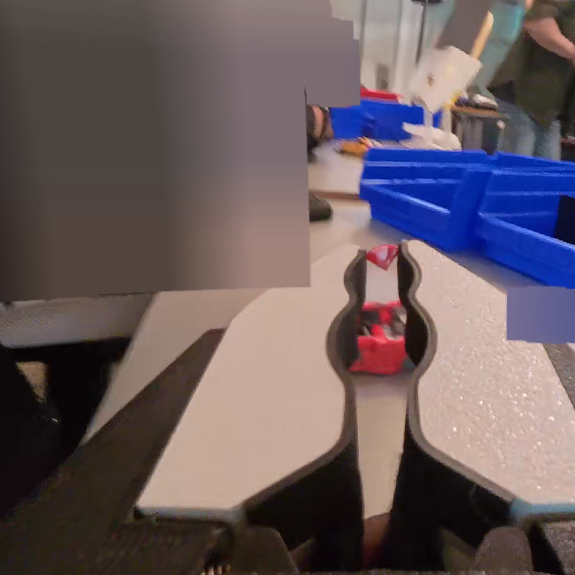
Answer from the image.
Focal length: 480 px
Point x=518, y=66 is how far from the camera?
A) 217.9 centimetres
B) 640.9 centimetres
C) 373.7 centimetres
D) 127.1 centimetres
A
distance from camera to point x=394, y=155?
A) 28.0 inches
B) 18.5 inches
A
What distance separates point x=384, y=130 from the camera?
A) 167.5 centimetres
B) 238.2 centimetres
A
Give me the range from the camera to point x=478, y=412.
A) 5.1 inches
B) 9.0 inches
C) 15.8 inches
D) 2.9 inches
D
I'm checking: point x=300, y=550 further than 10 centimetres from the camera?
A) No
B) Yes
B
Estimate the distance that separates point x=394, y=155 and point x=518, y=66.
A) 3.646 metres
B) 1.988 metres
B
